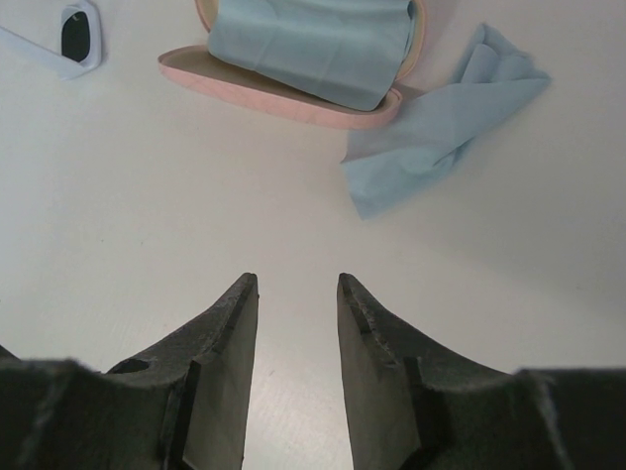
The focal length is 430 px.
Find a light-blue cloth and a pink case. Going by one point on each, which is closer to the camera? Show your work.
Light-blue cloth: at (404, 155), depth ≈ 24.2 cm
Pink case: at (194, 68), depth ≈ 27.1 cm
Depths: 24.2 < 27.1
Closer: light-blue cloth
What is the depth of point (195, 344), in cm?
8.6
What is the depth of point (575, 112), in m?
0.237
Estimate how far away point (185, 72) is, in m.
0.258
